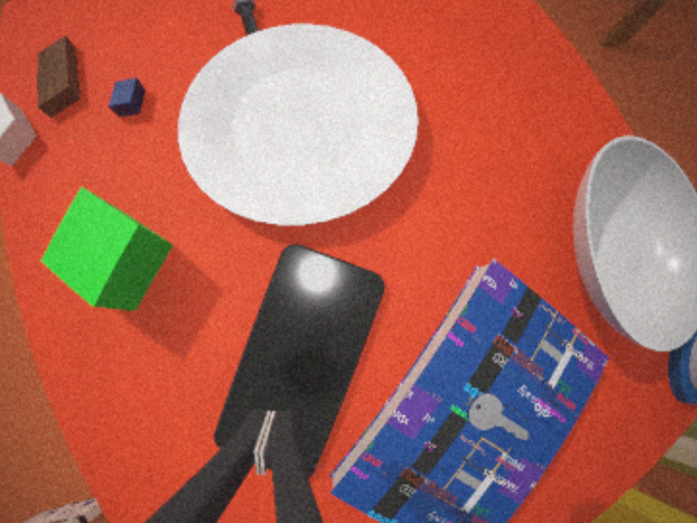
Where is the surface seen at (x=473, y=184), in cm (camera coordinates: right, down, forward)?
(9.8, -6.1, 27.9)

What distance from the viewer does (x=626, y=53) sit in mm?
1477

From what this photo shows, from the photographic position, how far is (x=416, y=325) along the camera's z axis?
25.8 cm

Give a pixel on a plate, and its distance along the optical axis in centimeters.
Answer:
(298, 124), 27.4 centimeters

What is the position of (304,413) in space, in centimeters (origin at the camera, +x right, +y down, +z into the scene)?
(-2.9, 10.2, 23.5)

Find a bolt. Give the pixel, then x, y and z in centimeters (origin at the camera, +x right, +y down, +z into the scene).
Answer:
(246,10), at (-8.8, -23.0, 28.0)

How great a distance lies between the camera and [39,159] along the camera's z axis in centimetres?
26.1

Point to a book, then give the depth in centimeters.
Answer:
[435,437], 21.7 centimeters

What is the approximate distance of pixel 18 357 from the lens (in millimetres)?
1031

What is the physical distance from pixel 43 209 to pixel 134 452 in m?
0.225

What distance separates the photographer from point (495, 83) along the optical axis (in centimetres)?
29.8

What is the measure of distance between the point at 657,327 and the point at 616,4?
259.9cm

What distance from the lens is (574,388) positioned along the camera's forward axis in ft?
0.746

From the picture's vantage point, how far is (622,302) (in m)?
0.267

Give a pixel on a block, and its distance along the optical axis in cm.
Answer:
(105, 253), 19.5 cm

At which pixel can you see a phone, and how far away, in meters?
(304, 346), 0.243 meters

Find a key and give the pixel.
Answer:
(493, 415)

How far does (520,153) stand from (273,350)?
252 mm

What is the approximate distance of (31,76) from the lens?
276mm

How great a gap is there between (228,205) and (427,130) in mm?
164
